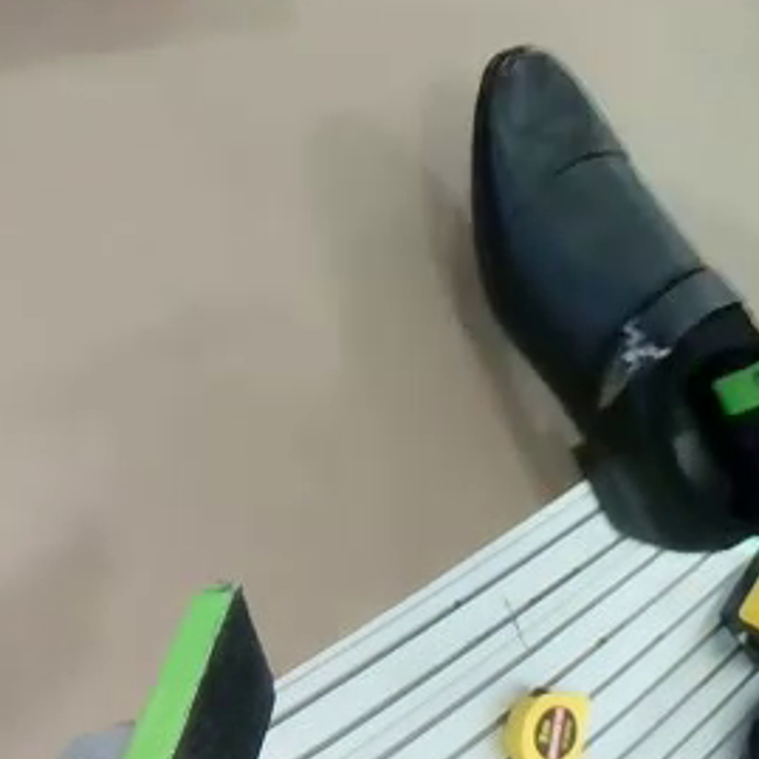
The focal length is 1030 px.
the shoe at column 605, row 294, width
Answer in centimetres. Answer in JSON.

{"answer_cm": 9.9}

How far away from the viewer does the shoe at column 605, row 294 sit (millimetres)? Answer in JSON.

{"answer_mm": 493}

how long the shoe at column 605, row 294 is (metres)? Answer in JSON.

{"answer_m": 0.271}

